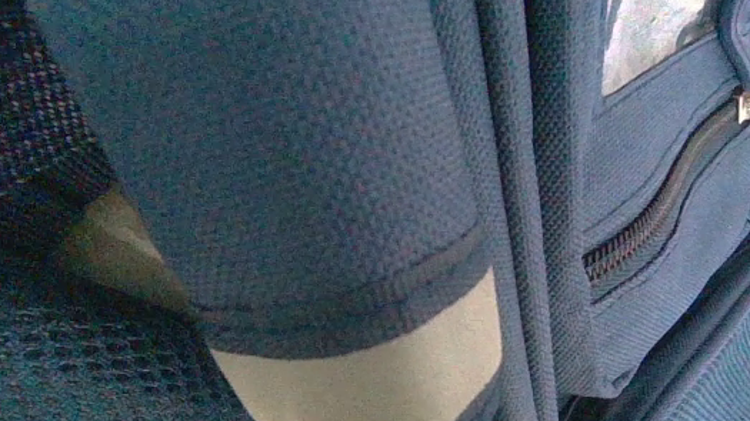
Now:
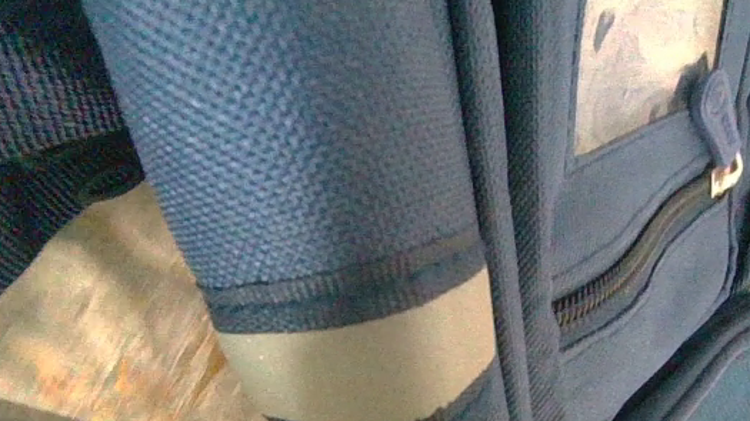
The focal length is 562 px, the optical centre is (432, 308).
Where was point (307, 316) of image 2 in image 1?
moved
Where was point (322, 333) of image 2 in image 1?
moved
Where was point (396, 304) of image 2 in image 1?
moved
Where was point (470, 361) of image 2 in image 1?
moved
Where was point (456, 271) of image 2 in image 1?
moved
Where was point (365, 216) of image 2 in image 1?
moved
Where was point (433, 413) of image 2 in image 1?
moved
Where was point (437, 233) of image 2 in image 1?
moved
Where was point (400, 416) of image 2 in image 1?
moved
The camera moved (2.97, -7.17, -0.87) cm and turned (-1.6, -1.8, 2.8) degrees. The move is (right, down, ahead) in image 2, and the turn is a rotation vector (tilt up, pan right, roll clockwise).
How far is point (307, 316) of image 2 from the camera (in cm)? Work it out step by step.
In image 1: it moved, so can't triangulate
Depth by eye ≈ 5.9 cm
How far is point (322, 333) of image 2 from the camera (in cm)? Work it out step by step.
In image 1: it moved, so can't triangulate
Depth by eye ≈ 6.0 cm
